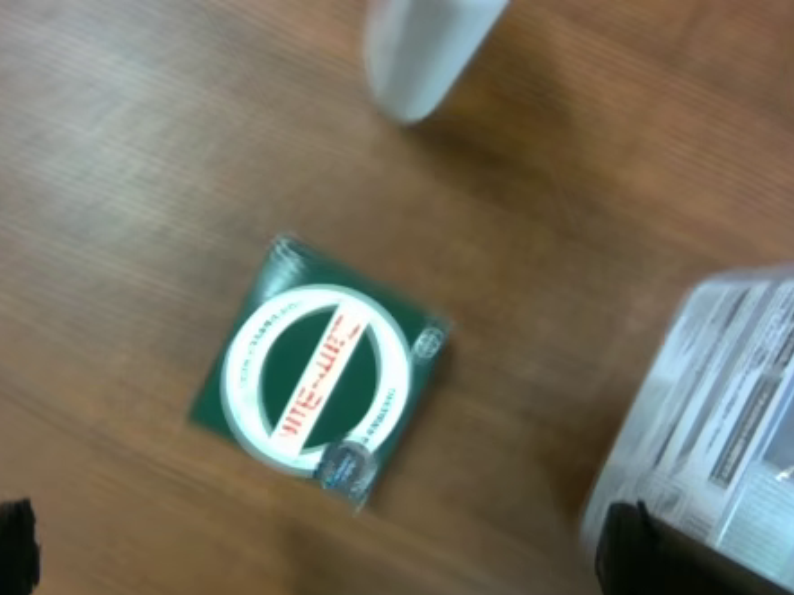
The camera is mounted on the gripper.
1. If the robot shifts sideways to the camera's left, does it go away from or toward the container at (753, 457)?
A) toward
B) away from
B
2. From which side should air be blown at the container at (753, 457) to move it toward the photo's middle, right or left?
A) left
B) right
B
